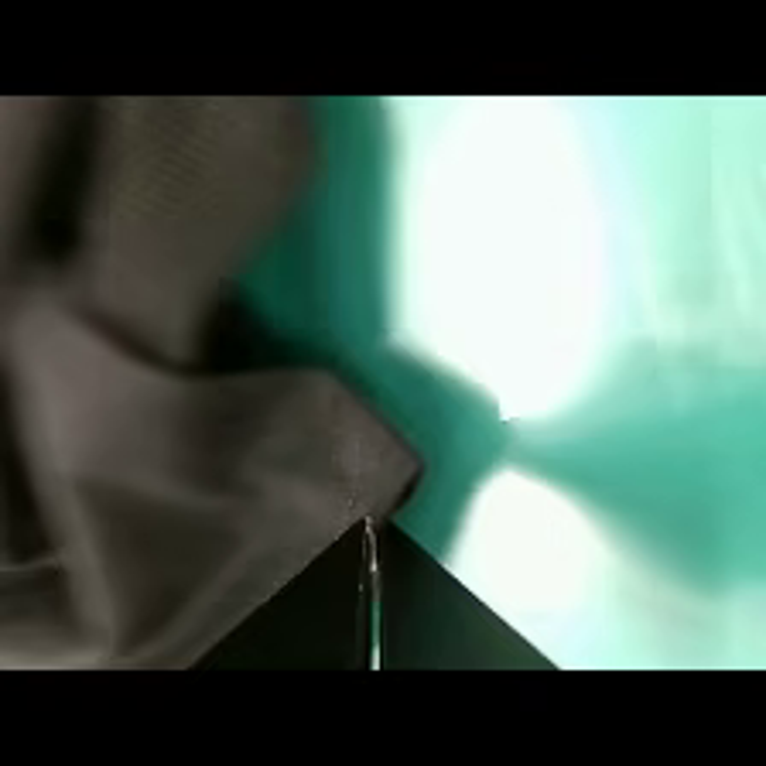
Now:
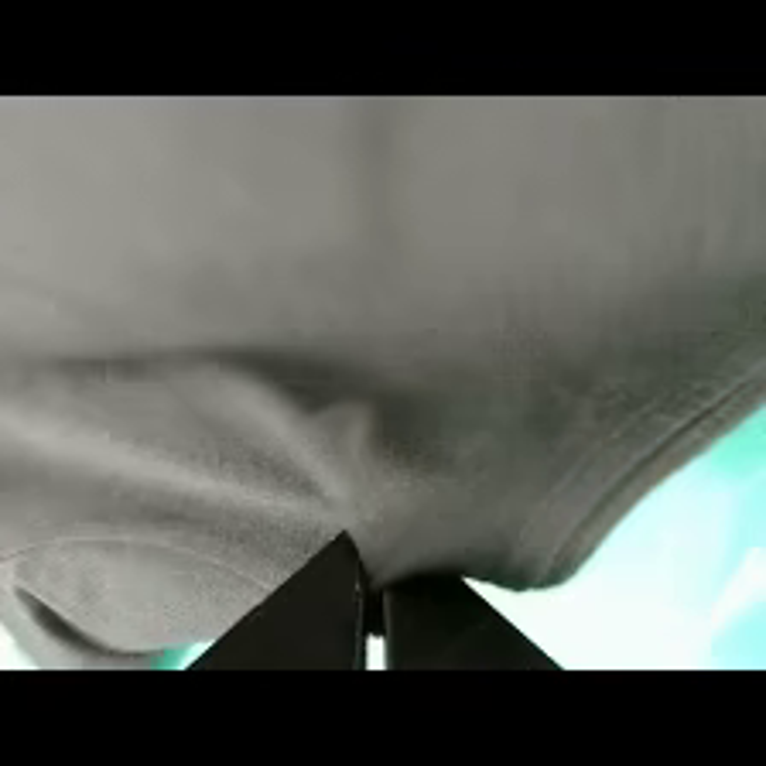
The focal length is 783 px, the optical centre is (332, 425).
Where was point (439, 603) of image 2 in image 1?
on the gripper
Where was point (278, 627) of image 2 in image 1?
on the gripper
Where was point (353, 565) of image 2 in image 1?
on the gripper
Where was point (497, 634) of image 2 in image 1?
on the gripper
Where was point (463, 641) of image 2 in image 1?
on the gripper
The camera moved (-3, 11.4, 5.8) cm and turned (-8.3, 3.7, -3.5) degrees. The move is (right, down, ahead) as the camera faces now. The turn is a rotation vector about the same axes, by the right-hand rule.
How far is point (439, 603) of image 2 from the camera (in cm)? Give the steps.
Match in image 1: it moves with the camera, so can't triangulate
Estimated depth ≈ 12.2 cm
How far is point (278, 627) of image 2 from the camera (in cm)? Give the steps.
Match in image 1: it moves with the camera, so can't triangulate
Estimated depth ≈ 11.5 cm
